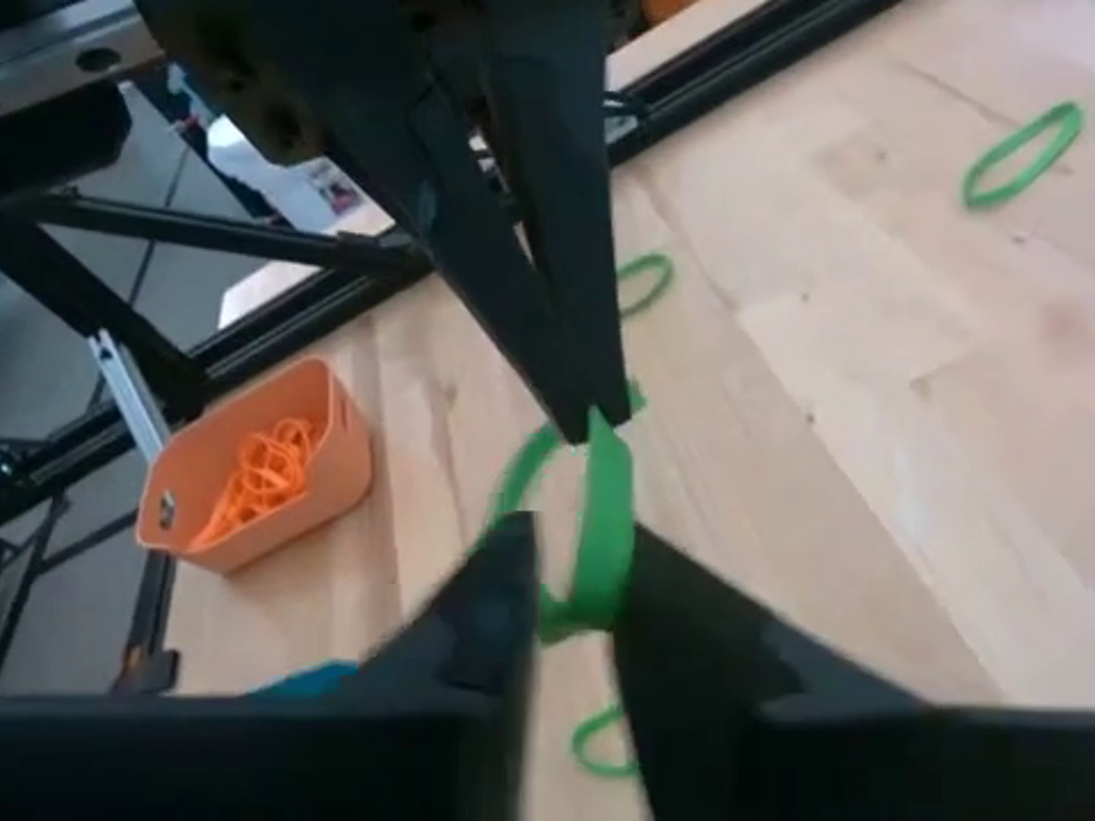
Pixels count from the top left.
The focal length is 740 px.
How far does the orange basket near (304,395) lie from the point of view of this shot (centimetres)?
50.4 centimetres or so.
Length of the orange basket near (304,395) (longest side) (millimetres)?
Approximately 162 millimetres.
